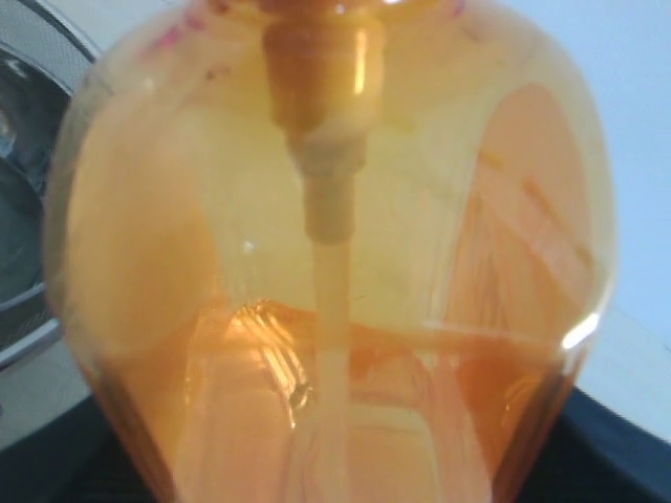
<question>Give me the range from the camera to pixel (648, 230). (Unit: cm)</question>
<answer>47.0 centimetres</answer>
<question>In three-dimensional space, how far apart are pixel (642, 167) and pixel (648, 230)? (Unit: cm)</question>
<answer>6.8 centimetres</answer>
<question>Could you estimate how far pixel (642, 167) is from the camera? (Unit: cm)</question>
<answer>43.6 centimetres</answer>
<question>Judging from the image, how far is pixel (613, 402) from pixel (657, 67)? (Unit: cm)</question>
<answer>25.8 centimetres</answer>
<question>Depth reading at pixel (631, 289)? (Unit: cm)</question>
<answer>51.1 centimetres</answer>
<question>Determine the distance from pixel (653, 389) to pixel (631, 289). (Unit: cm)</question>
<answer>9.7 centimetres</answer>
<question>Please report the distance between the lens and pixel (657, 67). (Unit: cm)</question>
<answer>38.8 centimetres</answer>
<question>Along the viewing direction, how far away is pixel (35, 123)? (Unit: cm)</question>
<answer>21.4 centimetres</answer>
